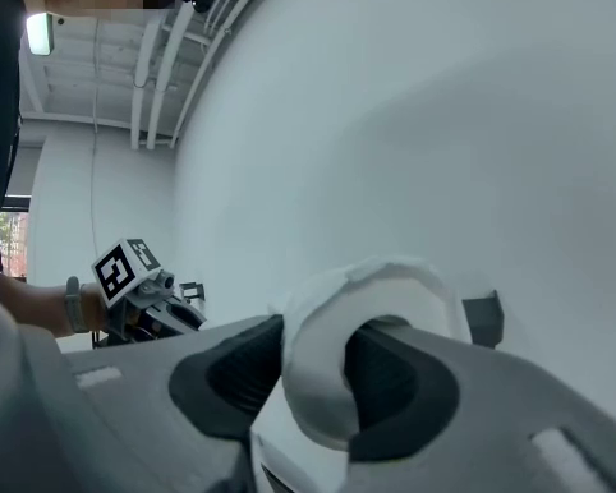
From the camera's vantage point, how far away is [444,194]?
0.726 feet

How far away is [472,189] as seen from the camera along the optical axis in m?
0.20

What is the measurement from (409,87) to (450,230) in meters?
0.23

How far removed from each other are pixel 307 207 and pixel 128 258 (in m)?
0.32

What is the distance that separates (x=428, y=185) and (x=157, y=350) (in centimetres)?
30.9

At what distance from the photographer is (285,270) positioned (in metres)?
0.46

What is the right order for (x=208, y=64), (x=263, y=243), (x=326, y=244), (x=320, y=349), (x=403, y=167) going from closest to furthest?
(x=320, y=349)
(x=403, y=167)
(x=326, y=244)
(x=263, y=243)
(x=208, y=64)

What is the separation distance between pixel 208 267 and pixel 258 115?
713 millimetres

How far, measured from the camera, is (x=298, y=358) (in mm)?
95

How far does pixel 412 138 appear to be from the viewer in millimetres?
240

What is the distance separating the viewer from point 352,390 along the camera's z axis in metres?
0.10

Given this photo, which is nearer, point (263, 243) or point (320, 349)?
point (320, 349)

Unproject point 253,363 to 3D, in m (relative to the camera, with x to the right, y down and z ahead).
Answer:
(-0.024, 0.054, 0.081)

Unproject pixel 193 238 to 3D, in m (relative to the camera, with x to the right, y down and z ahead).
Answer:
(-0.702, -0.039, 1.088)

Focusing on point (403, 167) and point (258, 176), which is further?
point (258, 176)

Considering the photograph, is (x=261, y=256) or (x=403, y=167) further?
(x=261, y=256)

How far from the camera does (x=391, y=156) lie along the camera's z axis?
0.27 meters

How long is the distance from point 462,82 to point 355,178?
0.746ft

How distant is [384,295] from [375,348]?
0.03m

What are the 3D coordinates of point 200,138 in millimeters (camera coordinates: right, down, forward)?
(-711, -689, 1044)

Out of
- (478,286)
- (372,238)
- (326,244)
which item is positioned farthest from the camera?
(326,244)

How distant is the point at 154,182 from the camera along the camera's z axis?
5.527 feet

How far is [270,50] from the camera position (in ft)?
1.59
